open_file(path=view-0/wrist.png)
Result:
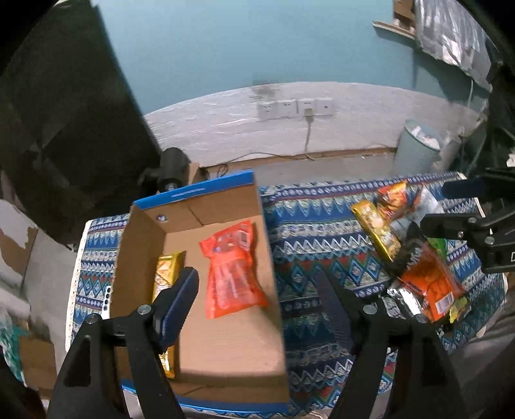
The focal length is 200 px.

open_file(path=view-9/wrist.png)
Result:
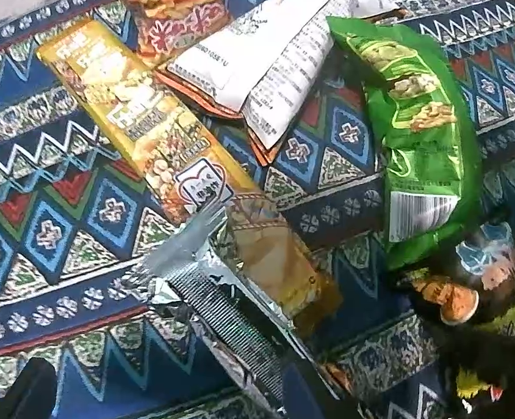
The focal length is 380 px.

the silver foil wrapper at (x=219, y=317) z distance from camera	121 mm
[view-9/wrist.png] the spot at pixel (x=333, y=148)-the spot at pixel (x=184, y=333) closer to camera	the spot at pixel (x=184, y=333)
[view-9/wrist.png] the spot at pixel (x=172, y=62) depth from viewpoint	195 mm
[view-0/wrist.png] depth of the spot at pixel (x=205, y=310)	286 mm
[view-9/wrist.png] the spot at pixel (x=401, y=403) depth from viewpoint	154 mm
